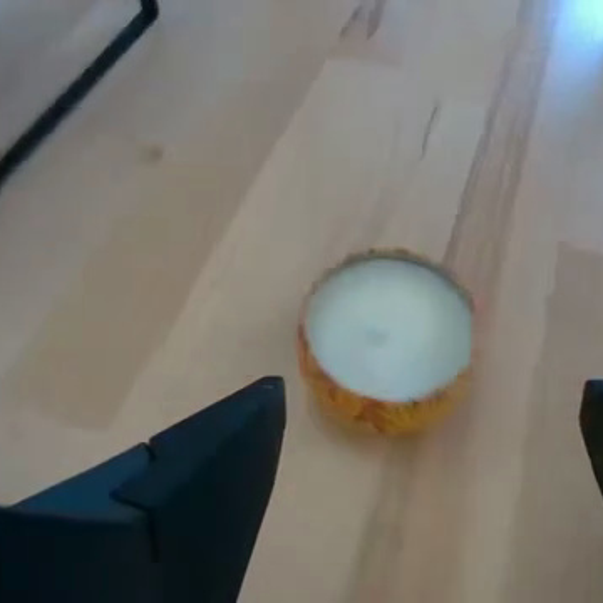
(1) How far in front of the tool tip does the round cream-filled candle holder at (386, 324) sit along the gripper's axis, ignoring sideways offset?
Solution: 71 mm
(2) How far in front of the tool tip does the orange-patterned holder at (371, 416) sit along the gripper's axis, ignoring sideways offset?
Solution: 51 mm
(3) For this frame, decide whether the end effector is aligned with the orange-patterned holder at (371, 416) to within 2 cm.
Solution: no
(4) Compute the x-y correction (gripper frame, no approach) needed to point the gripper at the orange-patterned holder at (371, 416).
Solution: left 14 mm, down 34 mm
